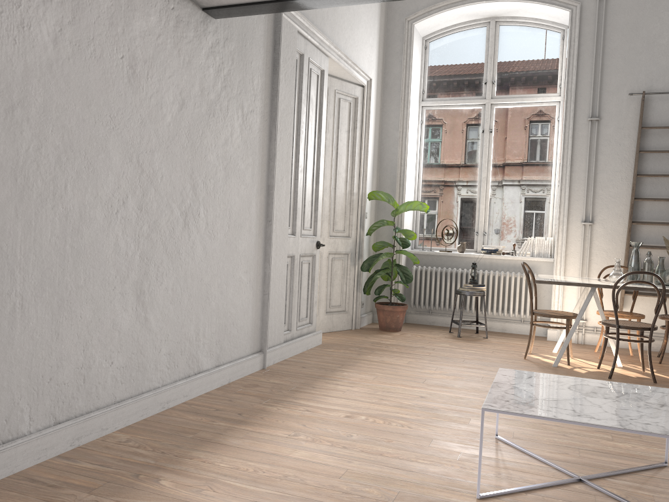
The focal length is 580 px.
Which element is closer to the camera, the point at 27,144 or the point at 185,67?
the point at 27,144

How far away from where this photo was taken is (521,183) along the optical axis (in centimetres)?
724

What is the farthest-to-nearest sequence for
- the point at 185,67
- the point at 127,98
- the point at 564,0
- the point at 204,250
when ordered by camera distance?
1. the point at 564,0
2. the point at 204,250
3. the point at 185,67
4. the point at 127,98

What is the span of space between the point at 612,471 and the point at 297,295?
3.07 meters

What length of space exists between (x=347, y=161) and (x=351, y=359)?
245 cm

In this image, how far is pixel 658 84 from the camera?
6234 millimetres

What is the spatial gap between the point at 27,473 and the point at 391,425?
6.15 feet

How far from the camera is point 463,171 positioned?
7.48m

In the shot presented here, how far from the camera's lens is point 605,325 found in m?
4.98

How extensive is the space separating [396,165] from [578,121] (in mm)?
2135

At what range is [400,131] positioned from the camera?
7220 mm

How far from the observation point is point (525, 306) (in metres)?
7.02

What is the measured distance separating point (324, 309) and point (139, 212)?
3466 mm

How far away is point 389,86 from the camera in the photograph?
287 inches

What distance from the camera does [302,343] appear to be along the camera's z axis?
533 cm

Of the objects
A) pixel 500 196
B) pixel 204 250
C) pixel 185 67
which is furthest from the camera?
pixel 500 196

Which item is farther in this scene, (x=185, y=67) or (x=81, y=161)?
(x=185, y=67)

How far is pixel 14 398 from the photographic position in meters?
2.50

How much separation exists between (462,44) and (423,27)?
57cm

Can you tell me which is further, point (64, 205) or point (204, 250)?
point (204, 250)

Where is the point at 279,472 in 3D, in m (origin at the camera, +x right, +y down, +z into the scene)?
(-0.25, 0.98, 2.64)

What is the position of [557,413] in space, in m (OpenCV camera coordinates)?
(0.93, 0.65, 2.41)

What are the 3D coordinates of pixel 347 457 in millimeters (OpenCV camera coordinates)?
(63, 992, 2857)
